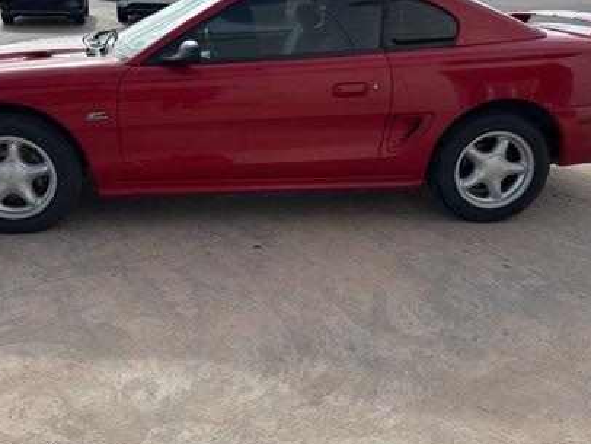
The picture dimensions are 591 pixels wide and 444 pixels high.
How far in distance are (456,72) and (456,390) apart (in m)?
2.07

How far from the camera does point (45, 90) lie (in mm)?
3742

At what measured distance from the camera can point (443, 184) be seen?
4.28 meters

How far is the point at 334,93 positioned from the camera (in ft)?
13.0

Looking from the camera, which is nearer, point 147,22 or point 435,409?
point 435,409

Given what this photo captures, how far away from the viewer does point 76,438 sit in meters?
2.37

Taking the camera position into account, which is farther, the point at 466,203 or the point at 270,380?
the point at 466,203

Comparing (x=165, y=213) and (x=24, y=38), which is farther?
(x=24, y=38)

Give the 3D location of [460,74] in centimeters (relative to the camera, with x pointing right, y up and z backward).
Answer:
(97, 87, -409)

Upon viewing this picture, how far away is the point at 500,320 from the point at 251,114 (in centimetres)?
173

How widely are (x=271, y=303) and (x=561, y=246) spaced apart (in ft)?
6.05

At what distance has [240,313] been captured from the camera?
127 inches

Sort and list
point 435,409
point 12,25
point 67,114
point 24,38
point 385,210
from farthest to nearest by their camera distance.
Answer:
point 12,25 → point 24,38 → point 385,210 → point 67,114 → point 435,409

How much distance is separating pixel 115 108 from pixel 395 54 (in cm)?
165

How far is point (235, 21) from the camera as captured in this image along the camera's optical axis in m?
3.92

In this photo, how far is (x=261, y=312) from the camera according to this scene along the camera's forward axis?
323 cm

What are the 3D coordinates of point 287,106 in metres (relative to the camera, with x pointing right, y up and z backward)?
(-0.05, 0.66, -3.94)

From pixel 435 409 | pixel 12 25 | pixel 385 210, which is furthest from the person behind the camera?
pixel 12 25

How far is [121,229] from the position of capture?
161 inches

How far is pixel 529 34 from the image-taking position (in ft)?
13.9

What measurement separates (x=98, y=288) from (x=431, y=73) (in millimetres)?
2247

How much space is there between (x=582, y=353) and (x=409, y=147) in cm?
162

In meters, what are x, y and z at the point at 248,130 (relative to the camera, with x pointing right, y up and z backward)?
(-0.27, 0.53, -3.96)
